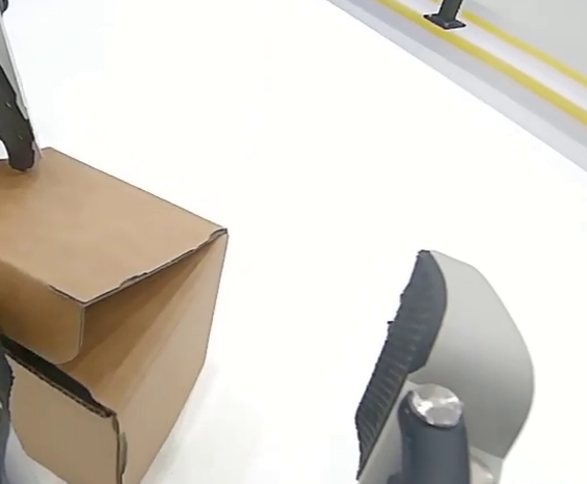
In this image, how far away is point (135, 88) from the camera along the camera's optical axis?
0.386 metres

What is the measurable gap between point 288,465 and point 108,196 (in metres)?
0.127

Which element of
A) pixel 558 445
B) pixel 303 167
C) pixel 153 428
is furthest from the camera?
pixel 303 167

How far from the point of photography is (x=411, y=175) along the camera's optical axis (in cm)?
36.9

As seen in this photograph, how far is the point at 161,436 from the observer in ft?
0.606

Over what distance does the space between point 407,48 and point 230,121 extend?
6.411 feet

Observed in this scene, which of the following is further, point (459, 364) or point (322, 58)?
point (322, 58)

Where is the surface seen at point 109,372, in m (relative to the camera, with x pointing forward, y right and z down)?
(0.130, -0.050, 0.037)

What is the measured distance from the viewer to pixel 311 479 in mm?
202

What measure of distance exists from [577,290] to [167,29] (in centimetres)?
39.1

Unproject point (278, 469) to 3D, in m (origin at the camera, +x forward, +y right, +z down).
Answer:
(0.202, -0.007, 0.094)

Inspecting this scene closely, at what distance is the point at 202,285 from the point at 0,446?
0.094 metres

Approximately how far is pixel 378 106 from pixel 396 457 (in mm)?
381

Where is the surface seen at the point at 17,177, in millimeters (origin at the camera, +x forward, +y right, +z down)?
(166, -97, -21)

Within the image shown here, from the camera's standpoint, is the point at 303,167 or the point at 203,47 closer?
the point at 303,167

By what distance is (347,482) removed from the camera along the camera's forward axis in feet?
0.673

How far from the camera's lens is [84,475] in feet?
0.521

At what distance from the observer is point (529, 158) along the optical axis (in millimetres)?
413

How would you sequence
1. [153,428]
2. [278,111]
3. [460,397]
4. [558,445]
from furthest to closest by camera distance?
[278,111]
[558,445]
[153,428]
[460,397]

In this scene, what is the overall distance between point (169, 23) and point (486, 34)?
2234mm

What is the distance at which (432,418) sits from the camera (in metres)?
0.079

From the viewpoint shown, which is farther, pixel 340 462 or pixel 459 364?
pixel 340 462

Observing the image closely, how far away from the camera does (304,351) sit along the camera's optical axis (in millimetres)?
245
